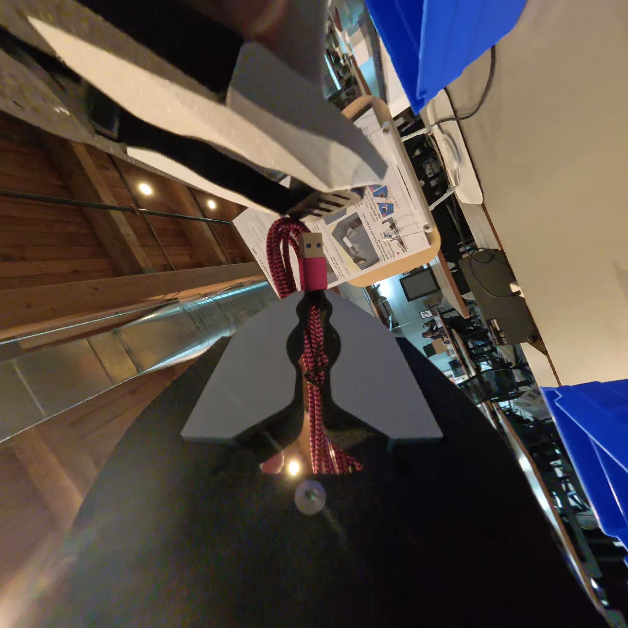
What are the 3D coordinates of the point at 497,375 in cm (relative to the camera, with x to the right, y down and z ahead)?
(245.1, 81.7, 351.0)

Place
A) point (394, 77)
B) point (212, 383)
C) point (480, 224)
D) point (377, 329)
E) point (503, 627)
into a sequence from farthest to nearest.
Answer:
point (480, 224) → point (394, 77) → point (377, 329) → point (212, 383) → point (503, 627)

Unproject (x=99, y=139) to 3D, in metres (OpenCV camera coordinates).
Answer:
(-0.091, -0.074, 0.112)

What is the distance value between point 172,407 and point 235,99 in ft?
0.26

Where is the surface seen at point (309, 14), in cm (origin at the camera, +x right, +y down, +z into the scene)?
(-0.1, -7.9, 7.0)

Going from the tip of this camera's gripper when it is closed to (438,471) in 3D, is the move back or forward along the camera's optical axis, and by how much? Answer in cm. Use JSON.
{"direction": "back", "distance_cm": 8.7}

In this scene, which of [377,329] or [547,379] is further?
[547,379]

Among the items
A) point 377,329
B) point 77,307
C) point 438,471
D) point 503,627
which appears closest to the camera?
point 503,627

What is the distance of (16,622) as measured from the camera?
1.37m

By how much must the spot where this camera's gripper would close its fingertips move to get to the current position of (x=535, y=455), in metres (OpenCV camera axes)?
(1.616, 1.045, 1.780)

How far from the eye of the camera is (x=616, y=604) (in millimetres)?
1977

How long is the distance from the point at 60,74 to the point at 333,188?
0.08 metres

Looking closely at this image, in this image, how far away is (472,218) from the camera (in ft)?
2.10

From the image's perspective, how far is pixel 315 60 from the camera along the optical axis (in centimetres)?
7.3

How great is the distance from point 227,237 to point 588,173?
4940 mm

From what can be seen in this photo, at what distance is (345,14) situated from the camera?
466mm

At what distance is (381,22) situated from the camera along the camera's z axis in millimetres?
297

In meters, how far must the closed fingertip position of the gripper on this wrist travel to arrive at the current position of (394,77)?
0.62

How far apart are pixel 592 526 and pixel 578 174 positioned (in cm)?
336.5

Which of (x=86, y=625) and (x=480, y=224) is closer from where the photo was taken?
(x=86, y=625)

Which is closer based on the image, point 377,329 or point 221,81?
point 221,81

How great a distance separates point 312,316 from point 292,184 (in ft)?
0.22

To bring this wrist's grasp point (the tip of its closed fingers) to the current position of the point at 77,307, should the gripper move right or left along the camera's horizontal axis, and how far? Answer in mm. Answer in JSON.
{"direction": "left", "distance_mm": 1565}

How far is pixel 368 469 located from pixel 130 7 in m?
0.10

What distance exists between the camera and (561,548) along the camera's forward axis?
2149mm

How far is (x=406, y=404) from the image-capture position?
7.1 cm

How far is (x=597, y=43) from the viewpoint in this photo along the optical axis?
7.60 inches
